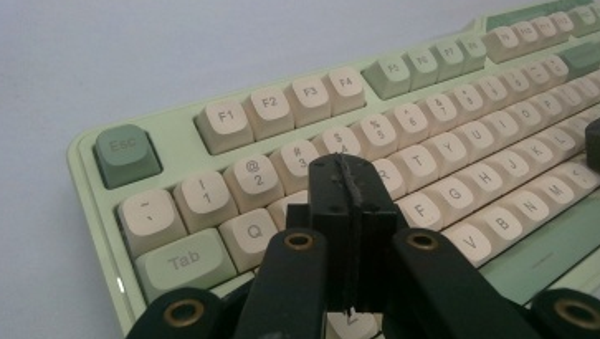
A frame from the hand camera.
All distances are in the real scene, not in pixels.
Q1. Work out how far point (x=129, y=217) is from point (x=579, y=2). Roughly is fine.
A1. roughly 0.33 m

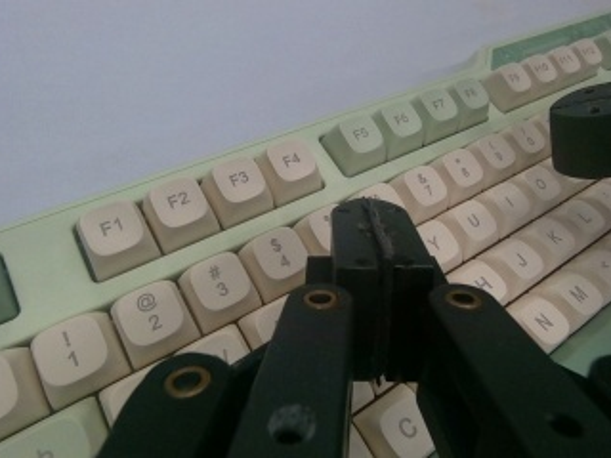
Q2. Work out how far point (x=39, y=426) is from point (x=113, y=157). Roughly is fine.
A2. roughly 0.11 m

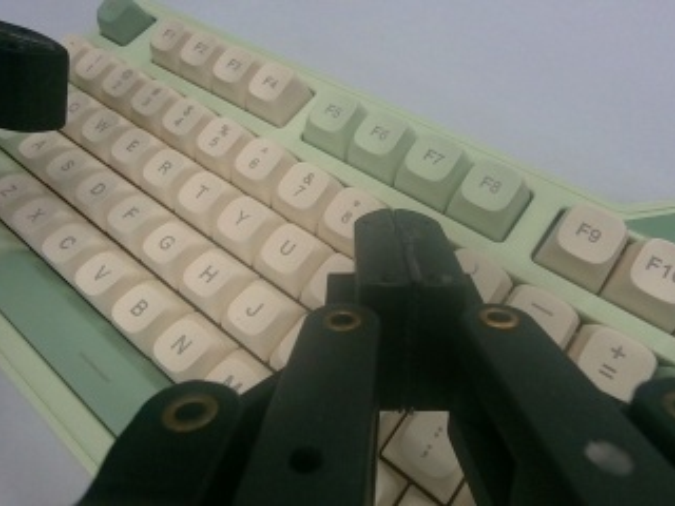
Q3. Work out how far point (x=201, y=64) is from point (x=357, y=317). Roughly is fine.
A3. roughly 0.14 m

